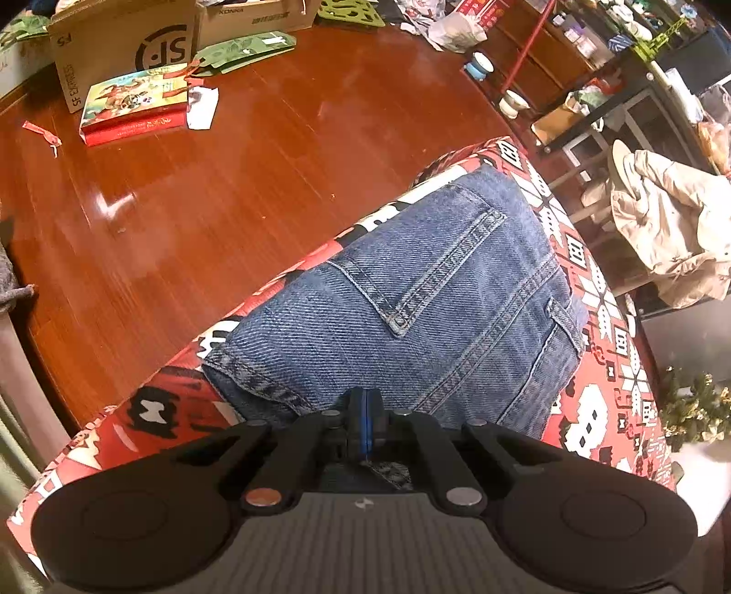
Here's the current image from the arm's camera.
### Say the depth of the glossy wooden floor at [205, 205]. (in inches)
27.5 inches.

### how far apart the surface at [568, 314] and the glossy wooden floor at [205, 205]
(in inches)
29.6 inches.

### The colourful flat box at [136, 105] — depth in inches?
23.5 inches.

### depth of the surface at [568, 314]
(in inches)
9.1 inches.

### Which one's nearer, the surface at [598, 100] or the surface at [569, 251]?
The surface at [569, 251].

### how far is the colourful flat box at [136, 105] from the surface at [600, 235] in real life
(in inches)
69.1 inches.

### Out of the surface at [602, 173] and the surface at [234, 183], which is closer in?
The surface at [234, 183].

### I'd like the distance from the camera to the surface at [327, 123]. (in inches)
34.6 inches.

